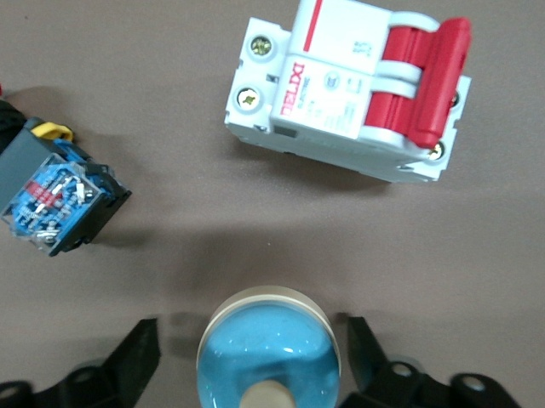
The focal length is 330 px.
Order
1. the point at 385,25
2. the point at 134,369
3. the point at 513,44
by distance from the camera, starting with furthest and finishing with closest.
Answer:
the point at 513,44, the point at 134,369, the point at 385,25

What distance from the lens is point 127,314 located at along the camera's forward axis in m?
0.153

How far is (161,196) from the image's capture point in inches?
5.94

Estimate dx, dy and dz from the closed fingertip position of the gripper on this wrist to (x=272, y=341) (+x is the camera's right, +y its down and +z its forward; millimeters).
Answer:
(10, -9, -41)

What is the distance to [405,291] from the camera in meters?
0.153

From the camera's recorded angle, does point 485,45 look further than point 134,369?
Yes

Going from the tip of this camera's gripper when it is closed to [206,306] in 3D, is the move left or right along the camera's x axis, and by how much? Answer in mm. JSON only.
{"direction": "left", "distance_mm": 21}

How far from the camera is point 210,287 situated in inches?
6.02

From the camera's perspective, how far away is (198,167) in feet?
0.493

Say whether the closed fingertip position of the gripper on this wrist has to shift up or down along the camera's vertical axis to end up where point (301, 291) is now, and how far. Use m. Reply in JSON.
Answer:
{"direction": "up", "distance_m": 0.020}

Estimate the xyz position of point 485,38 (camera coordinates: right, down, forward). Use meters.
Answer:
(0.097, -0.076, 0.149)

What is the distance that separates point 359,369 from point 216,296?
69mm

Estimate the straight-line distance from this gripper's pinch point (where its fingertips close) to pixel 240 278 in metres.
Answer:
0.028

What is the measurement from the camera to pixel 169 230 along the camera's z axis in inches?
5.97

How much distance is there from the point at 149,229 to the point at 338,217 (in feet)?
0.286

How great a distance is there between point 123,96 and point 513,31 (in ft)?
0.591

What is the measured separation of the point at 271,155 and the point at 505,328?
0.137 meters

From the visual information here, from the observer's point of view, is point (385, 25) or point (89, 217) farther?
point (89, 217)

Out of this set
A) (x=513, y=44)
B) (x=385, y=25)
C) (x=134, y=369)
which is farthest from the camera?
(x=513, y=44)

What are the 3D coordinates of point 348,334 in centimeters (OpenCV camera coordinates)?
(3.3, 5.7, 14.4)

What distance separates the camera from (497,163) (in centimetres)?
15.1

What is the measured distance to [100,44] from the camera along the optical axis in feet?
0.487

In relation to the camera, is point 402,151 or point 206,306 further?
point 206,306

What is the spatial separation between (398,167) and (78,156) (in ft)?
0.411

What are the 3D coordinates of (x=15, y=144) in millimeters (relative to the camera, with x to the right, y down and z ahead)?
(-96, -23, 122)

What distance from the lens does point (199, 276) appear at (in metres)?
0.153

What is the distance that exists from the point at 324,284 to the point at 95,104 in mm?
134
